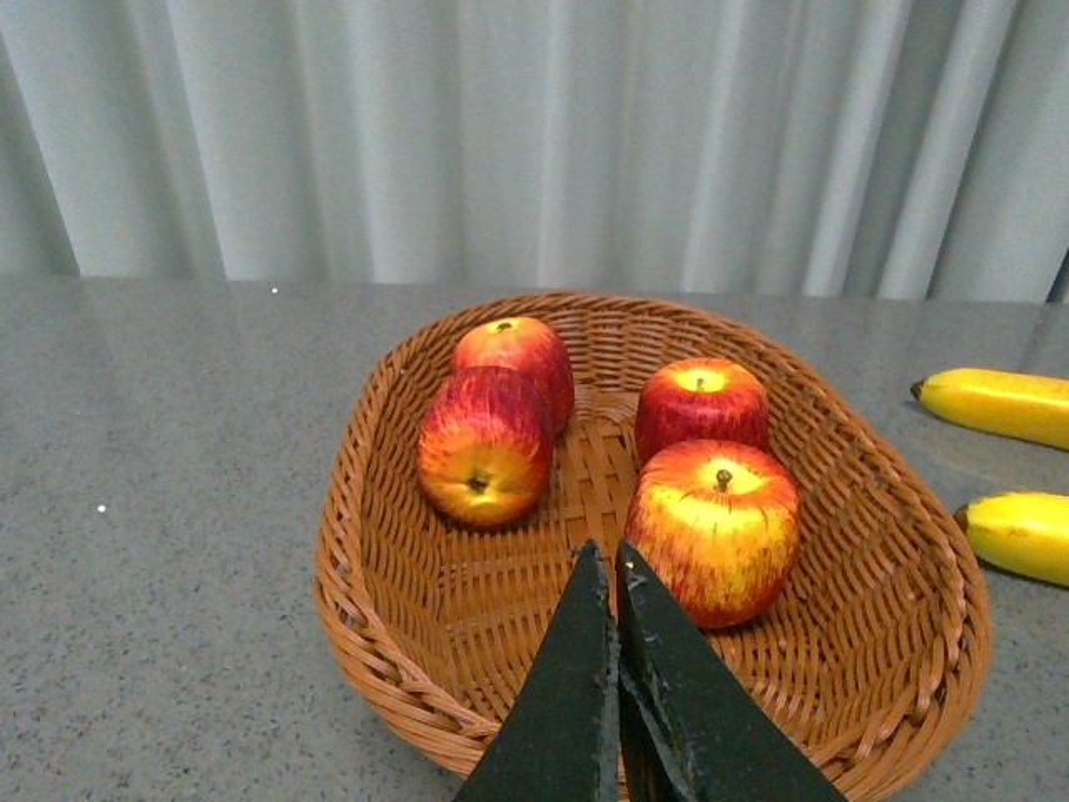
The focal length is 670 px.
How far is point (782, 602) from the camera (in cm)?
28.6
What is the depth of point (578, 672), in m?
0.071
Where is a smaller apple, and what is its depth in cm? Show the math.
Location: (521, 343)
Endpoints: (472, 329), (573, 391)
Size in the image = sqrt((573 - 472)^2 + (391 - 329)^2) = 119 px
True size ≈ 6.6 cm
Depth = focal length * true size / size in the image = 670 * 6.6 / 119 = 37.2 cm
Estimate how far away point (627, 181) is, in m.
0.631
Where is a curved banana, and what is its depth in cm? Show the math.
Location: (1014, 405)
Endpoints: (987, 431), (996, 371)
Size in the image = sqrt((996 - 987)^2 + (431 - 371)^2) = 61 px
True size ≈ 3.9 cm
Depth = focal length * true size / size in the image = 670 * 3.9 / 61 = 42.8 cm
